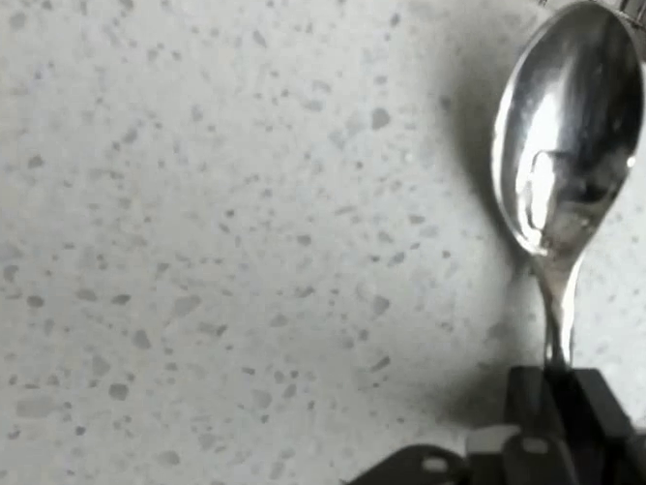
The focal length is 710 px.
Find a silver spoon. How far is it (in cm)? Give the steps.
Location: (570, 132)
Endpoints: (491, 151), (616, 195)
Span in pixels = √((616 − 491)² + (195 − 151)²) = 133 px
Physical span ≈ 3.0 cm
Depth = focal length × physical span / span in pixels = 710 × 3.0 / 133 = 16.0 cm
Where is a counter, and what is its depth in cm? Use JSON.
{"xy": [92, 278], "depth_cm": 14.5}
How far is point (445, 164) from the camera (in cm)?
15.6
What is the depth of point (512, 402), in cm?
15.6
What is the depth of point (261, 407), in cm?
15.8
